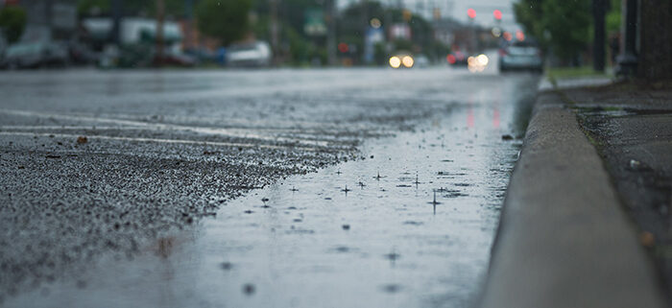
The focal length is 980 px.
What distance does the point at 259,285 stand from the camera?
3.42 meters

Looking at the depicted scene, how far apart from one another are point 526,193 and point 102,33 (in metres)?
77.6

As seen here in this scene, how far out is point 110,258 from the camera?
382 centimetres

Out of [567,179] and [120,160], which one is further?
[120,160]

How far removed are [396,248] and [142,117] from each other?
8185 mm

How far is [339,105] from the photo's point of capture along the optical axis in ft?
49.5

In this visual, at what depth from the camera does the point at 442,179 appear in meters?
6.16

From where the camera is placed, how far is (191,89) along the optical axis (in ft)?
67.3

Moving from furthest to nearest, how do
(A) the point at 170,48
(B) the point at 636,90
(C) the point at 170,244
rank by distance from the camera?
(A) the point at 170,48
(B) the point at 636,90
(C) the point at 170,244

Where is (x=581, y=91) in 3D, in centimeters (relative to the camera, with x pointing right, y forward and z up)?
(363, 1451, 92)

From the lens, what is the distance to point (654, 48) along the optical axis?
13.9 m

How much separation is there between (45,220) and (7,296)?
1384mm

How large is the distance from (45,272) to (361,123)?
7.86m

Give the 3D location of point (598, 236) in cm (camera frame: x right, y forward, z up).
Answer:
(80, 300, -25)

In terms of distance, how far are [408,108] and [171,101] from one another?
3.91 m

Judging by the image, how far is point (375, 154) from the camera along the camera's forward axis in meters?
7.77

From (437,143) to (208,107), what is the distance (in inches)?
231

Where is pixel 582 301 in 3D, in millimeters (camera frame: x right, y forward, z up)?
(604, 2406, -363)

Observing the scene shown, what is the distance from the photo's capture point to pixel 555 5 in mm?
34375

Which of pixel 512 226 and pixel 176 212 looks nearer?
pixel 512 226

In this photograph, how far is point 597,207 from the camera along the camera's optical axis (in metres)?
3.42

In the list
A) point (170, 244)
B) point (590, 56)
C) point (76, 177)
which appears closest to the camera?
point (170, 244)

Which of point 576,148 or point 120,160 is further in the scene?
point 120,160
